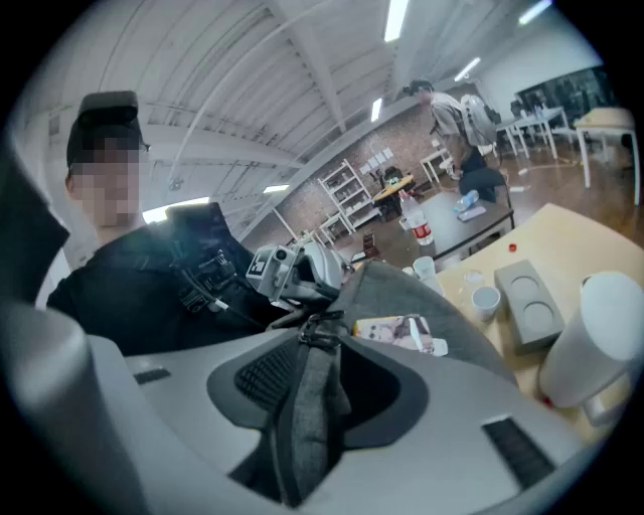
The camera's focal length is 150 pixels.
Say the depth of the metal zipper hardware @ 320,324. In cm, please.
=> 13.3 cm.
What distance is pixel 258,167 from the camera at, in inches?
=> 107.2 in.
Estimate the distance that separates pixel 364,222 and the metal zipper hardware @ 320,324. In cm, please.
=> 407.0 cm.
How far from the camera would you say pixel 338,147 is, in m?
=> 3.420 m.
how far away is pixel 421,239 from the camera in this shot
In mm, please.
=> 709 mm.
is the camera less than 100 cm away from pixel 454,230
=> Yes.
